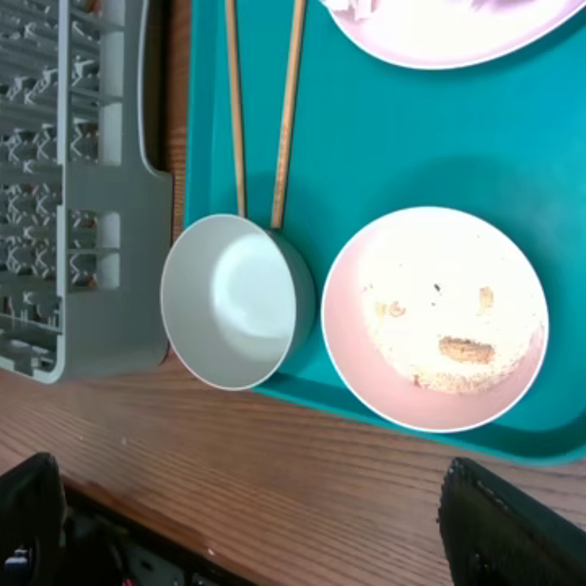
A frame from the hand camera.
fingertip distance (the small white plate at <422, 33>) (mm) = 302
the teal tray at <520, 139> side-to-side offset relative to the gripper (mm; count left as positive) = -148
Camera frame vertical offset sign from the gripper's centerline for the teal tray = up
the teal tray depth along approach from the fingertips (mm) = 228
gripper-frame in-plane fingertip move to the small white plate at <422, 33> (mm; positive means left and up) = [-100, 81]
